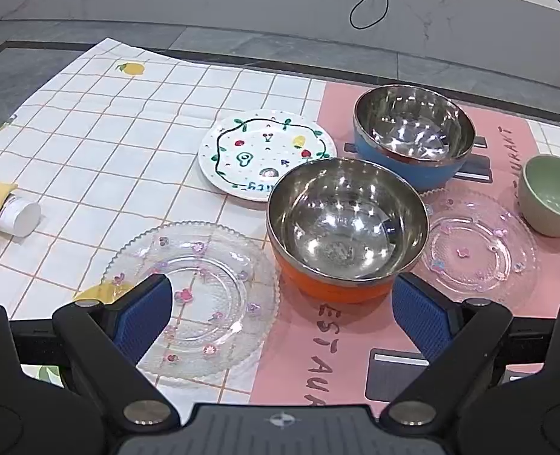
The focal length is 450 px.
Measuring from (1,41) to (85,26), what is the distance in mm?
402

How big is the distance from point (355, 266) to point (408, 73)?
1.224 m

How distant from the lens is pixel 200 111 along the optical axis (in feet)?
1.780

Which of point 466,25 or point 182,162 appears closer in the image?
point 182,162

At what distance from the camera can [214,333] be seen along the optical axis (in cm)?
35.5

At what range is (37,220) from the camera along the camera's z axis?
1.355 feet

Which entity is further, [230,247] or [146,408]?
[230,247]

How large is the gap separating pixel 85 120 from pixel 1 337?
0.515 meters

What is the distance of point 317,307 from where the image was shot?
373mm

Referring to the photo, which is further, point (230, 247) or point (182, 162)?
point (182, 162)

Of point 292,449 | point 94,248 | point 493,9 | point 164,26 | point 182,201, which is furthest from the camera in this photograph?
point 164,26

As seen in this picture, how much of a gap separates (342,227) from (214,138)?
195 millimetres

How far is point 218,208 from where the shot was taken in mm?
442

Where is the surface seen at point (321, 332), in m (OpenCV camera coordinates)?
(0.033, 0.086, 0.360)

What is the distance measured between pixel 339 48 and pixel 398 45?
21.2cm

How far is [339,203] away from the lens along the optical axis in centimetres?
39.1

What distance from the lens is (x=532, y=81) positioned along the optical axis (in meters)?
1.438

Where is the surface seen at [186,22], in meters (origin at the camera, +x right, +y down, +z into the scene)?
(-0.358, -0.772, 1.567)

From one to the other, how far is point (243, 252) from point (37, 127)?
337 mm

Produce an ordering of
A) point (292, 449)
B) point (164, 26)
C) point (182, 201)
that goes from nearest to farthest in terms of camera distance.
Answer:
point (292, 449), point (182, 201), point (164, 26)

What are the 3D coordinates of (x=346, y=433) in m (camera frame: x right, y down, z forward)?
(0.009, 0.030, 0.059)

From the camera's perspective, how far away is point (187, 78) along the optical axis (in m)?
0.593

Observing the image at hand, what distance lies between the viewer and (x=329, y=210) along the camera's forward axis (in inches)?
15.33
